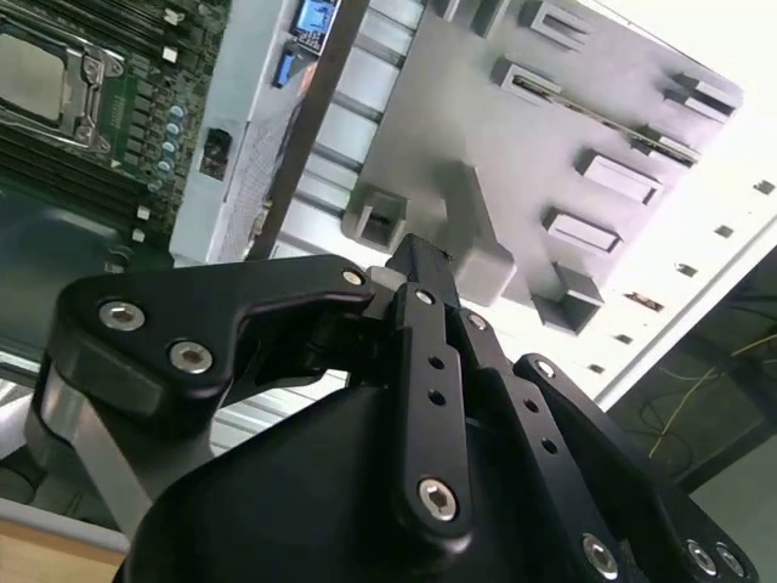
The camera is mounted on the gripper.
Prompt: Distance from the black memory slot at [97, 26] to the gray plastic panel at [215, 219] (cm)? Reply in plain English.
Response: approx 19.8 cm

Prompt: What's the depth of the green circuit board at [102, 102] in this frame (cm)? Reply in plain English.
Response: It's about 32.0 cm away.

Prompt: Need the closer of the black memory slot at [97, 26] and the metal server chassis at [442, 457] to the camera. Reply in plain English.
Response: The metal server chassis is closest.

